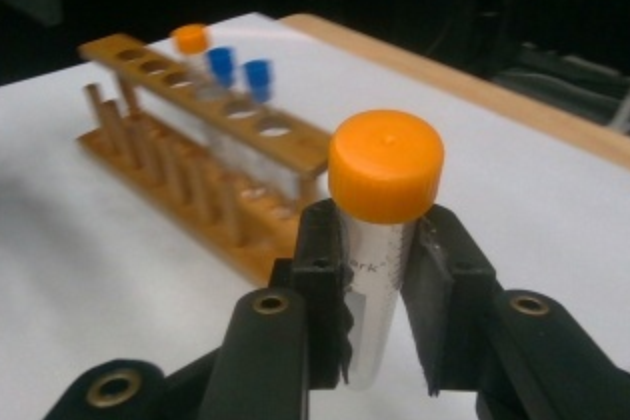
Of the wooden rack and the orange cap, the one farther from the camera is the wooden rack.
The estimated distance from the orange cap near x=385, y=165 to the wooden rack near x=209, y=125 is 23 cm.
